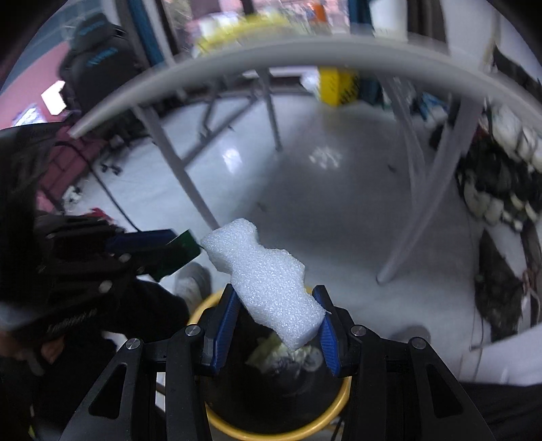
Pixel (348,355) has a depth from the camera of 7 centimetres.
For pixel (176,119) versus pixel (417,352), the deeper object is pixel (176,119).
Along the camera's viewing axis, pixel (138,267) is 11 centimetres out.
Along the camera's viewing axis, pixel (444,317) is 38 centimetres out.
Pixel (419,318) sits 40 centimetres from the camera.
